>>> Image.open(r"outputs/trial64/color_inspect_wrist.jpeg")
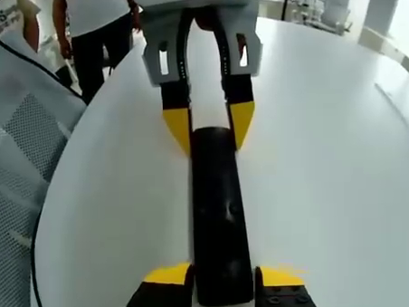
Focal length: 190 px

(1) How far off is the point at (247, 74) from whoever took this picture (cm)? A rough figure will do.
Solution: About 14 cm
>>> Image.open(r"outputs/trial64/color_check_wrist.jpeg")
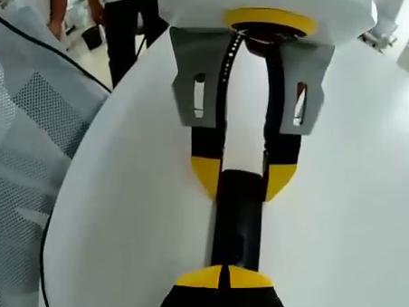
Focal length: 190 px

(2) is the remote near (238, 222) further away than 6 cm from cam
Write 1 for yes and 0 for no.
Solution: 1
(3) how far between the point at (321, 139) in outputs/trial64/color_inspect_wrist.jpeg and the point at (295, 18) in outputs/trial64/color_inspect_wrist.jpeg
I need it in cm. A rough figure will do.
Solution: About 240 cm
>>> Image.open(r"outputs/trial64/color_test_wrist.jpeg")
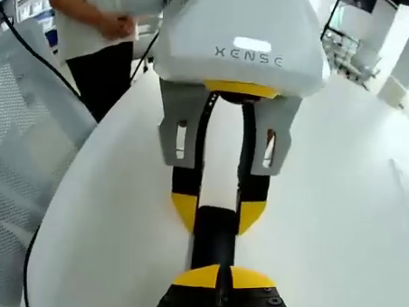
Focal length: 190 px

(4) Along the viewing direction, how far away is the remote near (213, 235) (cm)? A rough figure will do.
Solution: About 15 cm
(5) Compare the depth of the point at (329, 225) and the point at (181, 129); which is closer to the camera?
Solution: The point at (329, 225)
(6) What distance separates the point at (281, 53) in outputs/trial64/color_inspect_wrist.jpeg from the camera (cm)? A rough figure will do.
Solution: About 34 cm
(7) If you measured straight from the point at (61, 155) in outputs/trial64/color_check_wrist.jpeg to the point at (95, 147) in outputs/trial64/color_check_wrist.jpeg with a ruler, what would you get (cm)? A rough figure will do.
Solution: About 6 cm
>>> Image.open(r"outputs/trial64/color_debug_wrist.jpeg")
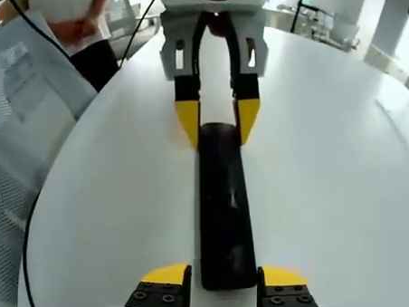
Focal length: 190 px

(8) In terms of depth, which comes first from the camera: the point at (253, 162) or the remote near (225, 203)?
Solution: The remote near (225, 203)
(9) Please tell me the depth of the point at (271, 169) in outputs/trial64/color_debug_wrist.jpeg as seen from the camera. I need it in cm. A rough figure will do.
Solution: About 18 cm
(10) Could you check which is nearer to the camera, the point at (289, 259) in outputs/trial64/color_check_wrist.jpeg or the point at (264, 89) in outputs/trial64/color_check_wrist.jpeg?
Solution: The point at (289, 259) in outputs/trial64/color_check_wrist.jpeg
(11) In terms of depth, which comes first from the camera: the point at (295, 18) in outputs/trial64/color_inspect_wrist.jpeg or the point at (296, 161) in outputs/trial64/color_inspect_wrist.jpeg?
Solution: The point at (296, 161) in outputs/trial64/color_inspect_wrist.jpeg
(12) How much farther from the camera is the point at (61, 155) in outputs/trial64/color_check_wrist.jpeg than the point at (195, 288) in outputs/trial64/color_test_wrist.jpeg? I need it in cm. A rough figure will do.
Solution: 14 cm
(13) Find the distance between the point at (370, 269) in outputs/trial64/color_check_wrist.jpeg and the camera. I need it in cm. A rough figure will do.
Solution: About 11 cm
